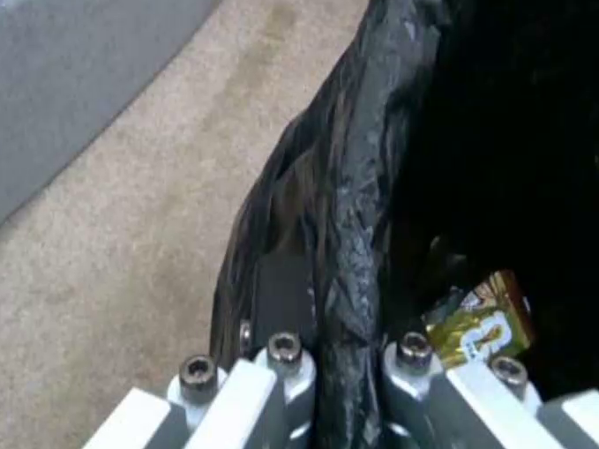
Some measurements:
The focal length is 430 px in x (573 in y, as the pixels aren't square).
* **nearer item, the gold snack wrapper at (481, 327) vs point (122, 26):** The gold snack wrapper at (481, 327)
* **nearer the camera, point (138, 126) or point (349, 0):** Point (138, 126)
* **far object point (198, 209) vs point (78, 381):** Point (198, 209)
